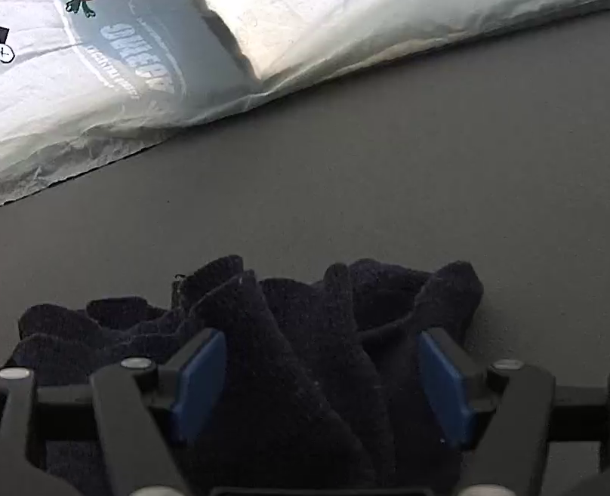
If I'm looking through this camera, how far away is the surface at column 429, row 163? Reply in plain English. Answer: The camera is 327 mm from the surface at column 429, row 163.
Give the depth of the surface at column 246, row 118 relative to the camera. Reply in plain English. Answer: 450 mm, roughly.
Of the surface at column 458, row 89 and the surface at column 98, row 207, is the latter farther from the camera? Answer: yep
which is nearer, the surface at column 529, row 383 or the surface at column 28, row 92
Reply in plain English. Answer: The surface at column 529, row 383 is nearer.
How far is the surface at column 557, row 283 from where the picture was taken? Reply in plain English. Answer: It's 244 mm away.
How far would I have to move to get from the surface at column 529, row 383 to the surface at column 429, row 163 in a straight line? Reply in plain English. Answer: They're about 252 mm apart.
